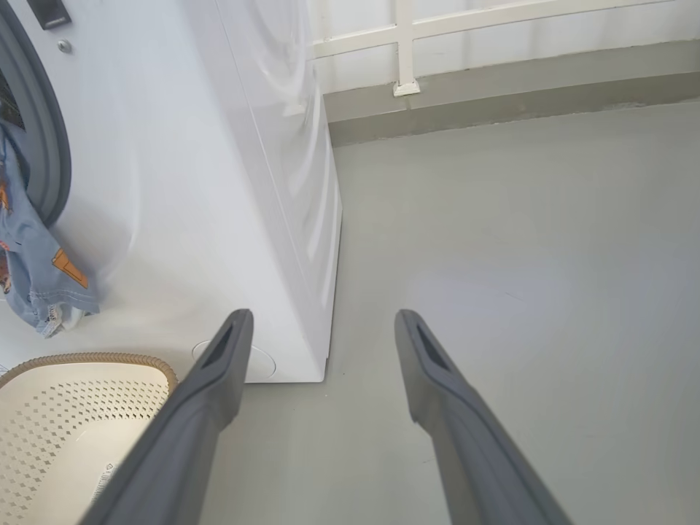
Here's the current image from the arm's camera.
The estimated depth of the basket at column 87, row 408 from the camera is 458 mm.
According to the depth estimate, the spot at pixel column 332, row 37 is 874 mm from the camera.
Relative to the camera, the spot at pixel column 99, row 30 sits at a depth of 182 mm.
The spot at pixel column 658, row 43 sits 941 mm from the camera.
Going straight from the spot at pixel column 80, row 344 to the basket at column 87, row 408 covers 112 mm.
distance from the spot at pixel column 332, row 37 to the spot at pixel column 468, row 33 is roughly 347 mm
